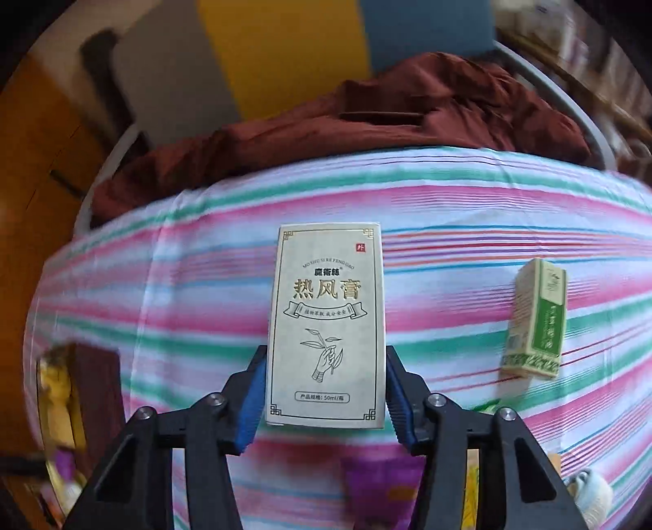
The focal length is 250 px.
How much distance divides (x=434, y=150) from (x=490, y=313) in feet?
0.51

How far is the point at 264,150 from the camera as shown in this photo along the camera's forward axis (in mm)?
215

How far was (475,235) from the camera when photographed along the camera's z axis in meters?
0.16

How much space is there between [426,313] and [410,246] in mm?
48

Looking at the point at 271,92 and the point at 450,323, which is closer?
the point at 450,323

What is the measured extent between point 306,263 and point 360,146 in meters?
0.15

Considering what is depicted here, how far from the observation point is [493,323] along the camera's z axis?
13.7cm

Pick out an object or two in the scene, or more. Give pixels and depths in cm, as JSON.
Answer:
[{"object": "upright cream box", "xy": [326, 326], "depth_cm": 10.8}]

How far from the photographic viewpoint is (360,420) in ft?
0.30

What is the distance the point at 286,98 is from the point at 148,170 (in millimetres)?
445

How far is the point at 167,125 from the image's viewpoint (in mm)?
585

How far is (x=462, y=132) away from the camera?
0.23 meters

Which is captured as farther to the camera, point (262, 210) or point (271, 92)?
point (271, 92)

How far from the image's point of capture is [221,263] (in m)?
0.19

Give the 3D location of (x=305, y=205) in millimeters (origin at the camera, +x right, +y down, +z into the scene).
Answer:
(-14, -63, 196)

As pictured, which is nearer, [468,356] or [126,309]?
[468,356]

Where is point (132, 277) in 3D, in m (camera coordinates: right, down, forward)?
(-0.213, -0.007, 0.219)

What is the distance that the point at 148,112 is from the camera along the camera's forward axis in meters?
0.53
